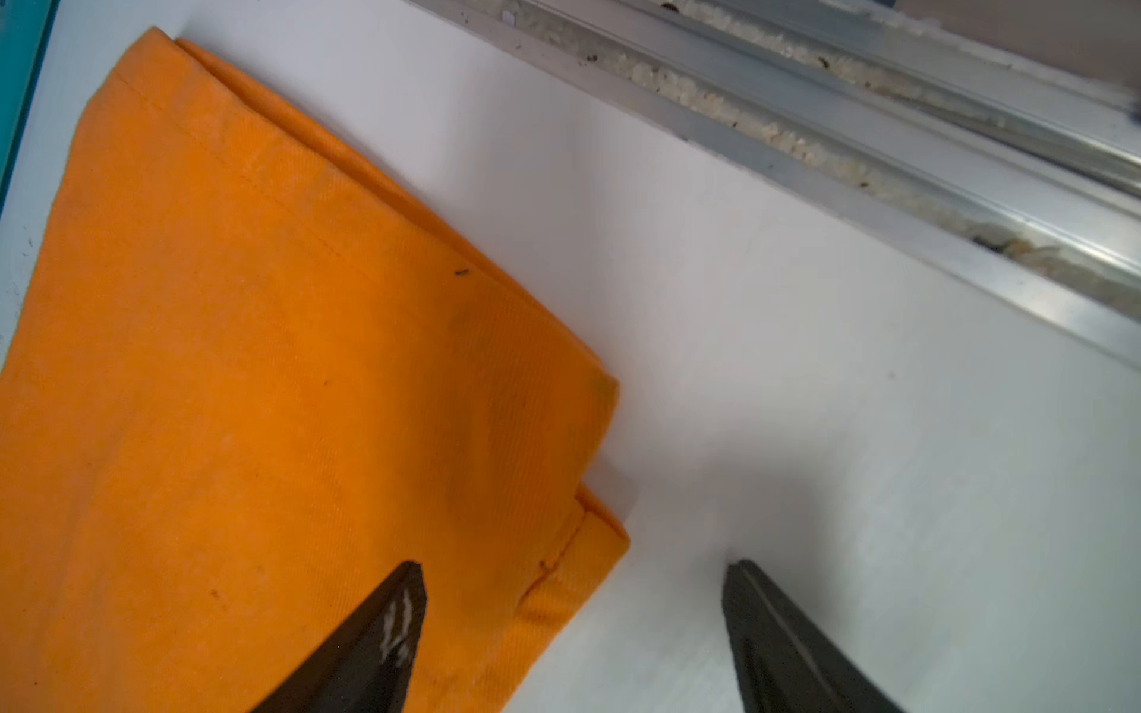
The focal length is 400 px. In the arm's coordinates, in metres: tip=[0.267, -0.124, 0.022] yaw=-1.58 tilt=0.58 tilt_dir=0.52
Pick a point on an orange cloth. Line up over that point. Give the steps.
Orange cloth: pixel (247, 401)
Spot straight below the gripper: (587, 557)
Gap right in the picture: about -0.122 m
Gap up in the picture: about 0.036 m
Picture right, in the arm's axes = (cos(yaw), sin(yaw)) = (cos(-1.58), sin(-1.58)) = (-0.009, -1.000)
Picture up, in the arm's axes = (-sin(yaw), cos(yaw)) = (1.000, -0.009)
Move = gap right * picture right + gap up * picture up = -0.122 * (-0.009, -1.000) + 0.036 * (1.000, -0.009) = (0.037, 0.122) m
Target = tip + move = (0.267, -0.124) + (0.037, 0.122) = (0.304, -0.002) m
Distance to move = sqrt(0.037^2 + 0.122^2) = 0.127 m
Already lined up (within 0.02 m)? 0.127 >= 0.02, so no
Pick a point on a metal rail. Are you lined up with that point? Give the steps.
Metal rail: pixel (865, 185)
Spot straight below the gripper: (587, 557)
Gap right in the picture: about 0.073 m
Gap up in the picture: about 0.097 m
Picture right, in the arm's axes = (cos(yaw), sin(yaw)) = (cos(-1.58), sin(-1.58)) = (-0.009, -1.000)
Picture up, in the arm's axes = (-sin(yaw), cos(yaw)) = (1.000, -0.009)
Move = gap right * picture right + gap up * picture up = 0.073 * (-0.009, -1.000) + 0.097 * (1.000, -0.009) = (0.096, -0.074) m
Target = tip + move = (0.267, -0.124) + (0.096, -0.074) = (0.363, -0.198) m
Distance to move = sqrt(0.096^2 + (-0.074)^2) = 0.121 m
Lined up (within 0.02 m)? 0.121 >= 0.02, so no
